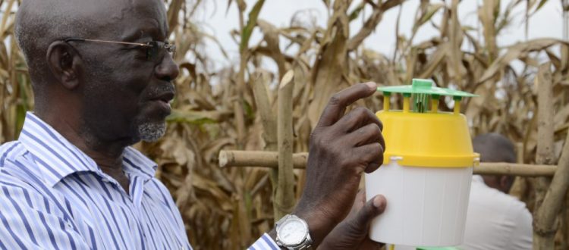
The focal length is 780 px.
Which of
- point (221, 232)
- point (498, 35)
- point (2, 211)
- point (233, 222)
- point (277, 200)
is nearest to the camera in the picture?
point (2, 211)

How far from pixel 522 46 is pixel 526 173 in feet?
3.70

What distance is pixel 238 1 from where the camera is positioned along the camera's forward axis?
3.44 metres

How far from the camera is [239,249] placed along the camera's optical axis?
3355mm

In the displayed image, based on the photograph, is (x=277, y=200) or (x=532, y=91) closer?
(x=277, y=200)

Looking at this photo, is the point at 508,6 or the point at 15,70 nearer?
the point at 15,70

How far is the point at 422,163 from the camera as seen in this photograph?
150cm

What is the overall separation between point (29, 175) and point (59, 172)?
6cm

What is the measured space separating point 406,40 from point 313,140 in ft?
13.6

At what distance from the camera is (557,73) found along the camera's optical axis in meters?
3.83

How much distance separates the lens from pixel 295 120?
345 cm

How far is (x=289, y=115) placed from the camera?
2.18m

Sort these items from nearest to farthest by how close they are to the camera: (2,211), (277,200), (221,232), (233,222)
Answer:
1. (2,211)
2. (277,200)
3. (233,222)
4. (221,232)

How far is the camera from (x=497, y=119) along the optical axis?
4.47 m

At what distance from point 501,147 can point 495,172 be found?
4.41ft

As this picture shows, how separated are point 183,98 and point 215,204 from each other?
2.83 feet

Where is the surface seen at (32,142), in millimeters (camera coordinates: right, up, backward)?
(-547, -37, -1685)

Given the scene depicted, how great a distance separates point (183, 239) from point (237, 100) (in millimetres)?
1729

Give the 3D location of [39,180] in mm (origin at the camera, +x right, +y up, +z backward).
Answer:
(-502, -114, -1594)

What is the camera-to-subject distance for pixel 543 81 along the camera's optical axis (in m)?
2.82

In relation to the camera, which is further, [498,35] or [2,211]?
[498,35]

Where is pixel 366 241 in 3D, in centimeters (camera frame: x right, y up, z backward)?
(20, -28, -184)

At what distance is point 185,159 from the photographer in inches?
129
